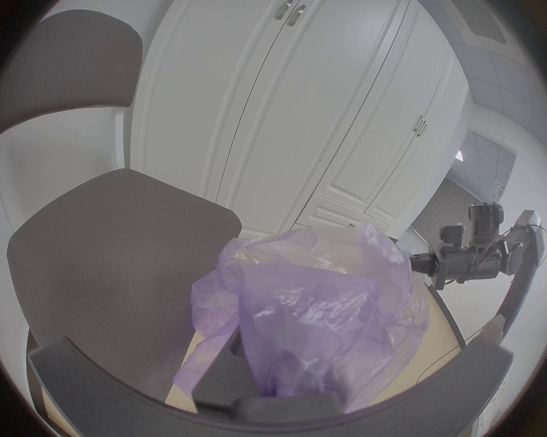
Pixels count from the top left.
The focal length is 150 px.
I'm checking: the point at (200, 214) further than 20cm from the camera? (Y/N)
Y
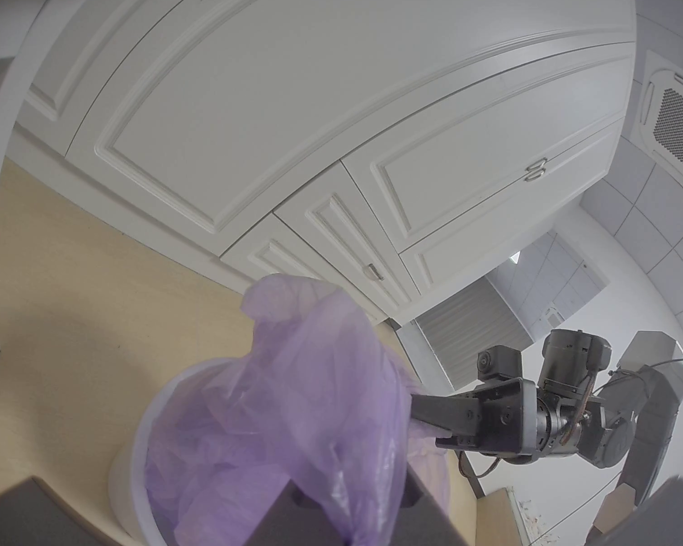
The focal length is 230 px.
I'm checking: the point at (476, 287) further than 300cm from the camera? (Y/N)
Y
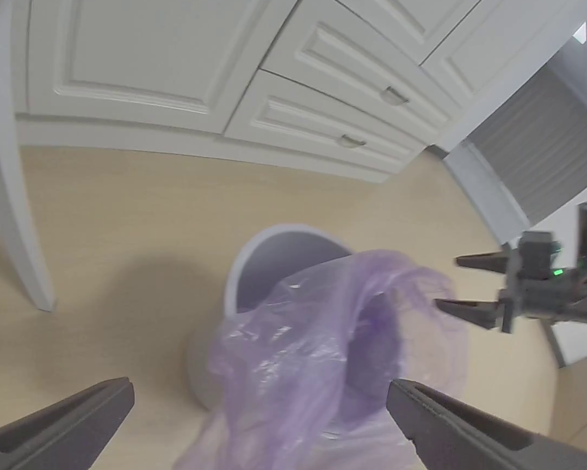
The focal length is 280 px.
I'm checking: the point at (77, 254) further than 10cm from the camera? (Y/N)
Y
